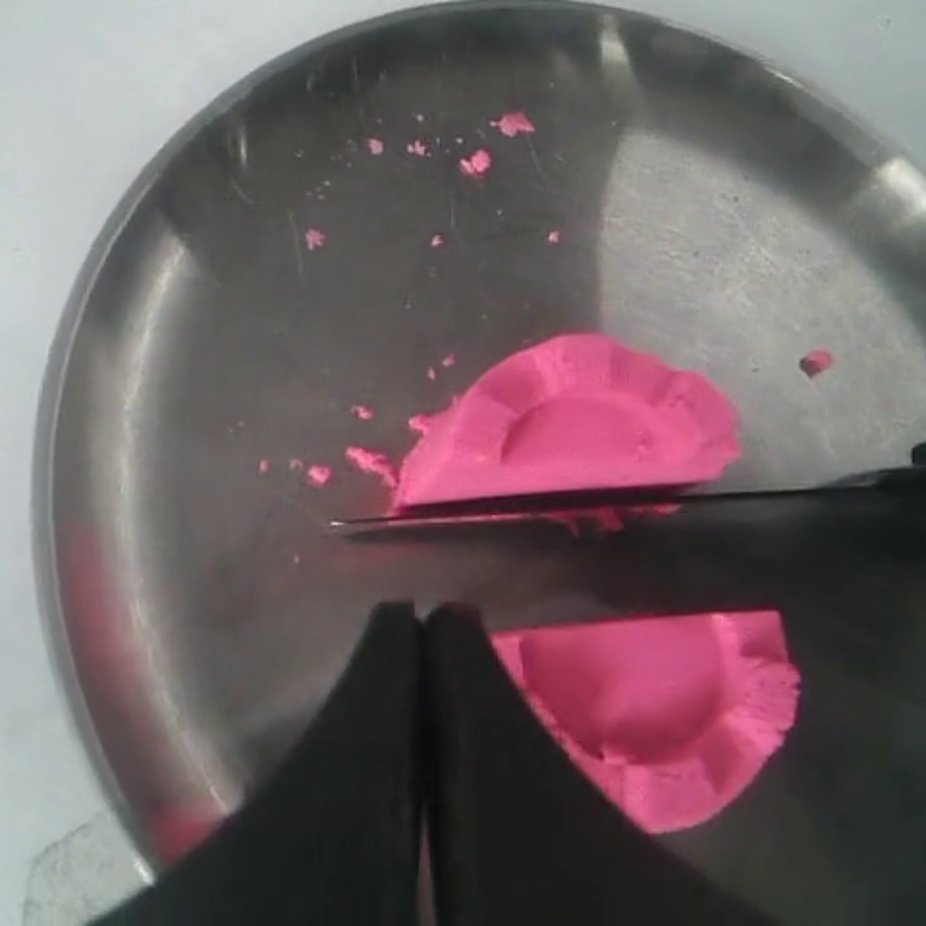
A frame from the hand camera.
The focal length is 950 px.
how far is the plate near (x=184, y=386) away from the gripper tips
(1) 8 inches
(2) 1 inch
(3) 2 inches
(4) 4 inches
(4)
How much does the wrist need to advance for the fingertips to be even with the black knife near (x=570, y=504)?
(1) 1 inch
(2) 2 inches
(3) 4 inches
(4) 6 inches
(3)
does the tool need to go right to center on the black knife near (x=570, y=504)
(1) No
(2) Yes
(2)
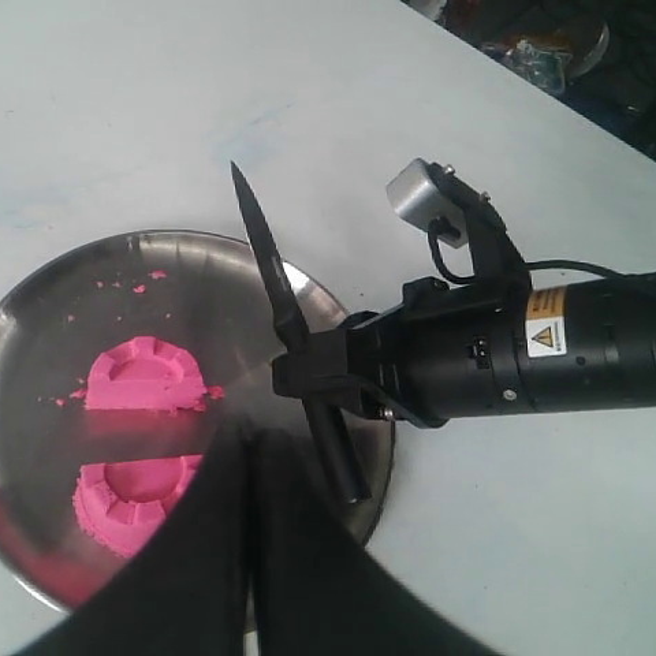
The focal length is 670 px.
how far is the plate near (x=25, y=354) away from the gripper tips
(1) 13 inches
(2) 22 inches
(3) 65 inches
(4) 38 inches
(1)
